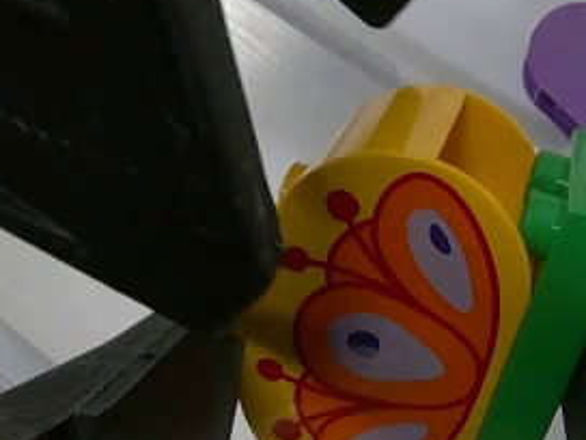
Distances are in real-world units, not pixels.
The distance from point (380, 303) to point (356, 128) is 3 cm.
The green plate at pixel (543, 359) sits 12 cm from the camera.
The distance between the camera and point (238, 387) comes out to 14 cm.
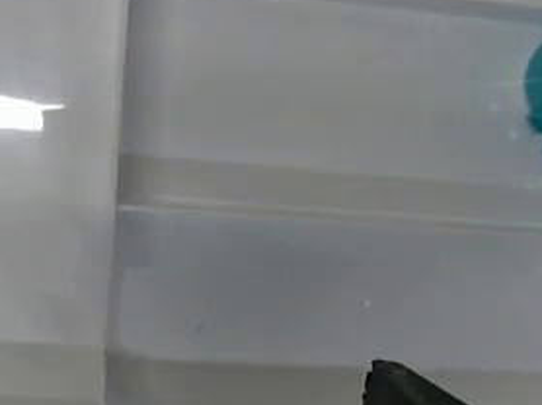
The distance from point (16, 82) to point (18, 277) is 7 cm.
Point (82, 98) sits 28 cm from the camera.
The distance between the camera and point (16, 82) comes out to 27 cm.
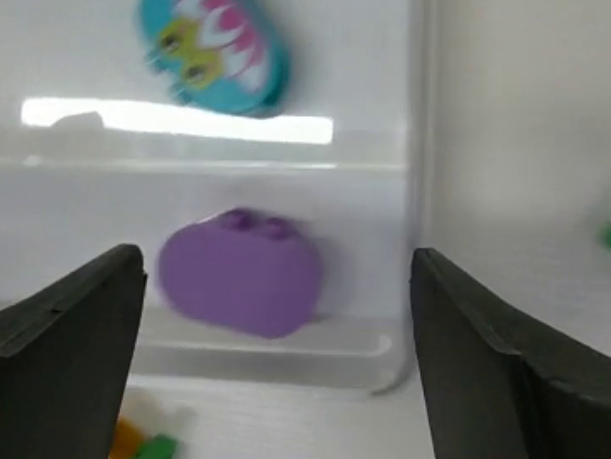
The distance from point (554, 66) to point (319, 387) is 16 cm.
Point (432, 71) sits 27 cm from the camera.
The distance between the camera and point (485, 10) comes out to 26 cm.
